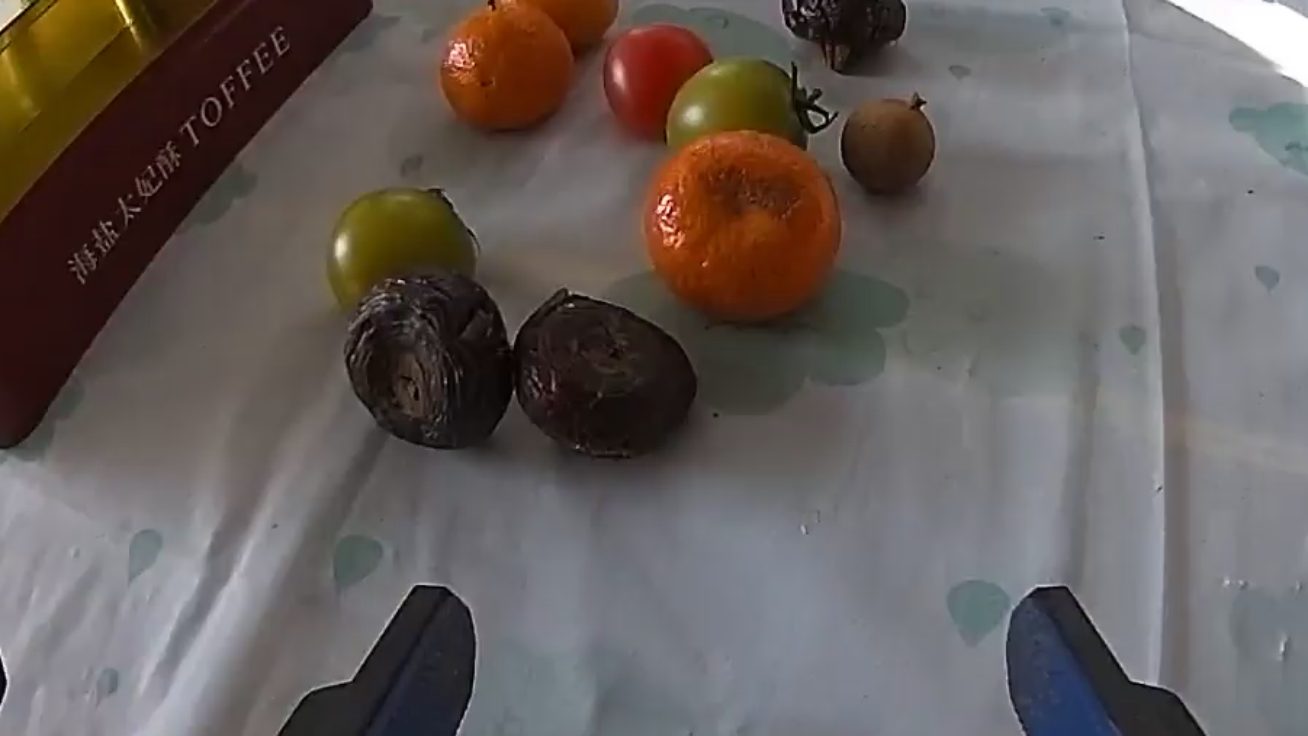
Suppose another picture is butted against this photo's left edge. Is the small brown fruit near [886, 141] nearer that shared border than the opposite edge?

no

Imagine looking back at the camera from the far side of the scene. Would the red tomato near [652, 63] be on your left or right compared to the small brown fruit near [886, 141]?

right

